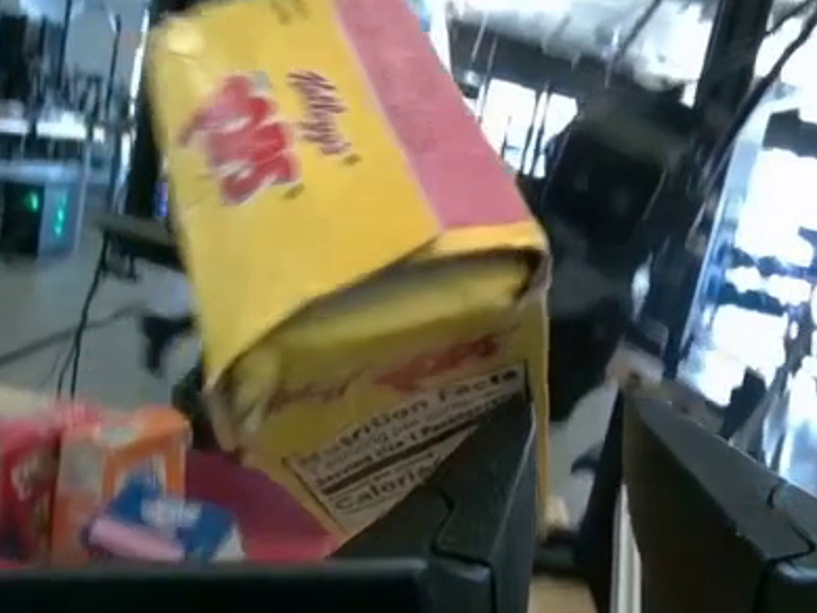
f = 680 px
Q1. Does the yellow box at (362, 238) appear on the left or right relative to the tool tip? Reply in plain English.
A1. To center on the yellow box at (362, 238), the arm must translate left.

